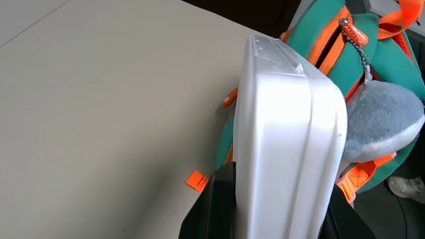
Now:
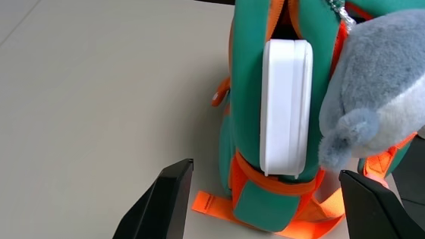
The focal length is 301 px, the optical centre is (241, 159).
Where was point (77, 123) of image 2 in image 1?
[106, 91]
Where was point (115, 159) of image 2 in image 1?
[132, 128]
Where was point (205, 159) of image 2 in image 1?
[205, 147]
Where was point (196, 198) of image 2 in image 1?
[192, 175]
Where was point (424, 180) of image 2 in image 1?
[386, 232]
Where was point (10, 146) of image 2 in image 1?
[47, 95]
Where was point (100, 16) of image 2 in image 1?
[143, 11]
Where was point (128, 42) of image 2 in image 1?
[162, 38]
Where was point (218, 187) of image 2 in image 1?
[210, 171]
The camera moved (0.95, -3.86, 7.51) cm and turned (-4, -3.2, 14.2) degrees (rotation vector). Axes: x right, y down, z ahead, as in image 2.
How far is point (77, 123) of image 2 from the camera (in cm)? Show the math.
In image 1: (106, 91)
Lens distortion: small
Corrected for the turn = (106, 91) rotated by (4, 3.2, -14.2) degrees = (109, 104)
Parallax in x = 109 - 77 = 32 px
Pixels from centre = 109 - 241 = -132 px
Depth = (focal length × move right - pixels from centre × move ahead) / parallax = (301 × 0.95 - (-132) × 7.51) / 32 = (285.95 - (-991.32)) / 32 = 1277.27 / 32 = 39.9 cm
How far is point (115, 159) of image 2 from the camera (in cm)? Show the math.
In image 1: (132, 128)
Lens distortion: small
Corrected for the turn = (132, 128) rotated by (4, 3.2, -14.2) degrees = (143, 133)
Parallax in x = 143 - 115 = 28 px
Pixels from centre = 143 - 241 = -98 px
Depth = (focal length × move right - pixels from centre × move ahead) / parallax = (301 × 0.95 - (-98) × 7.51) / 28 = (285.95 - (-735.98)) / 28 = 1021.93 / 28 = 36.5 cm
